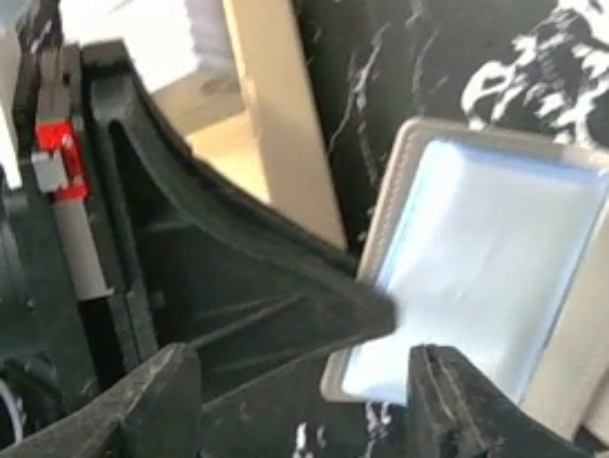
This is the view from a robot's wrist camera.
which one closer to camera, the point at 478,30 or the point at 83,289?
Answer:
The point at 83,289.
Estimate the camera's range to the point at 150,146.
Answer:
22.2 centimeters.
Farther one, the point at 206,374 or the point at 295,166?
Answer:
The point at 295,166.
